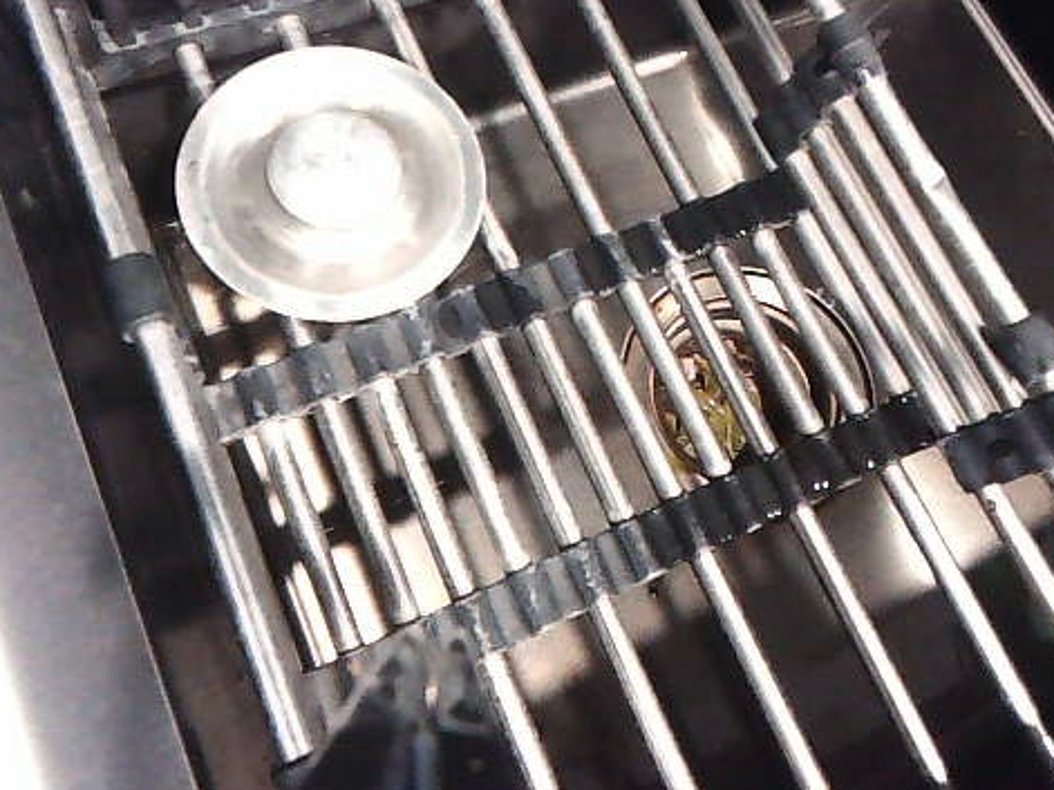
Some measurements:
**Question:** the round metal strainer plug seen at x=330, y=182 how wide
Report lengths in centimetres. Return JSON.
**Answer:** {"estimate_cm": 8.7}

